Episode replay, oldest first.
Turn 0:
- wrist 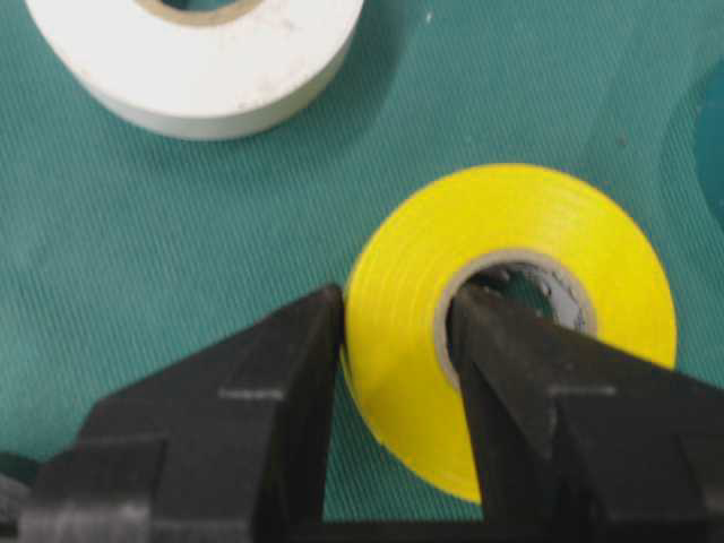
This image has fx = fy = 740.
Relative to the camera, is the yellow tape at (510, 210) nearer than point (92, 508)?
nope
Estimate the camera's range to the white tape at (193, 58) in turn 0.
The camera is 15.7cm from the white tape at (193, 58) in turn 0.
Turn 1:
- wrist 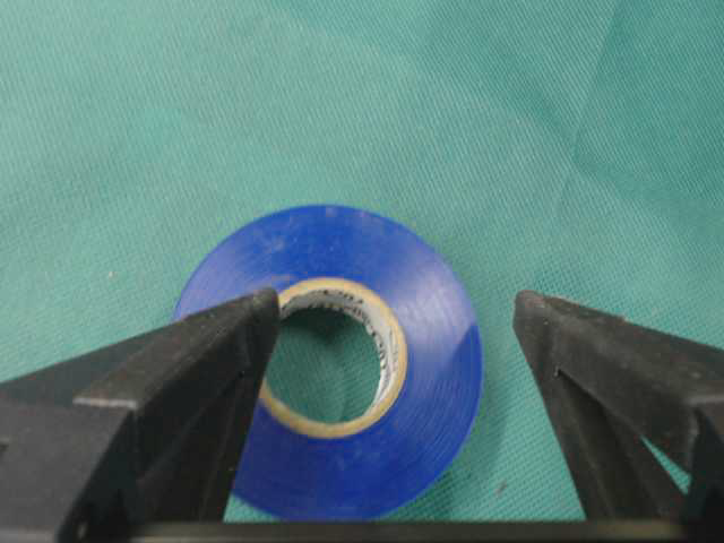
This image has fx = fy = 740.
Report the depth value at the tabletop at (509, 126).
21.2cm or so.
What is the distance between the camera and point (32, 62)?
Point (32, 62) sits about 19.4cm away.
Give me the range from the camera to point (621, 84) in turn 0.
Around 18.9cm.
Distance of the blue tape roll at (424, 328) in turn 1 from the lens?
Roughly 17.0cm.
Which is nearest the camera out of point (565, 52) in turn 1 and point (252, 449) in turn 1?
Point (252, 449) in turn 1 sits closer.
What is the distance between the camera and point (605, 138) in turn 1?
Somewhere near 21.6cm.
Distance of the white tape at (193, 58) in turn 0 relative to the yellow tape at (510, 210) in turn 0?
Just about 7.6cm.
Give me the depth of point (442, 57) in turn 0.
That's 18.4cm.
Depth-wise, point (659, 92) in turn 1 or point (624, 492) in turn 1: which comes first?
It's point (624, 492) in turn 1.
